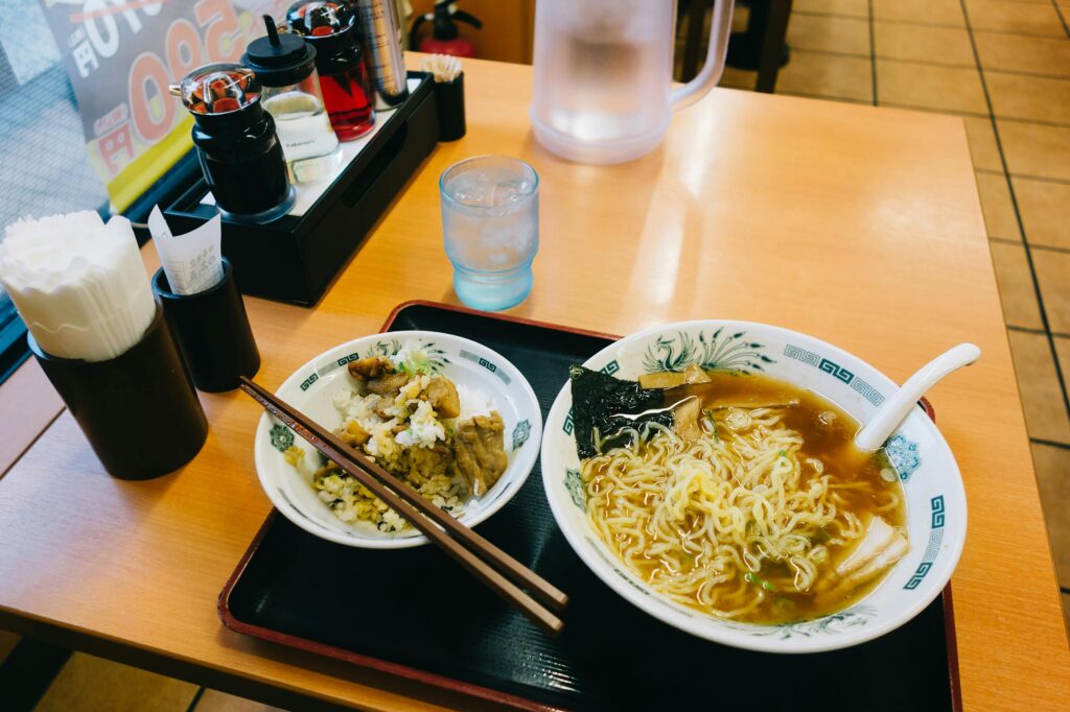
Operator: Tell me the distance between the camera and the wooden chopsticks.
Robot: 18.9 inches.
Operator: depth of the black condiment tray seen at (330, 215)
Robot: 26.1 inches.
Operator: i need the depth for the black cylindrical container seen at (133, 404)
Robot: 20.3 inches.
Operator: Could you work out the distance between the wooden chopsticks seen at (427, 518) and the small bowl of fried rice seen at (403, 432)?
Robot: 2.3 inches.
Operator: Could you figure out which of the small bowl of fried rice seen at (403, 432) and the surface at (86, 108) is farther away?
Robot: The surface at (86, 108).
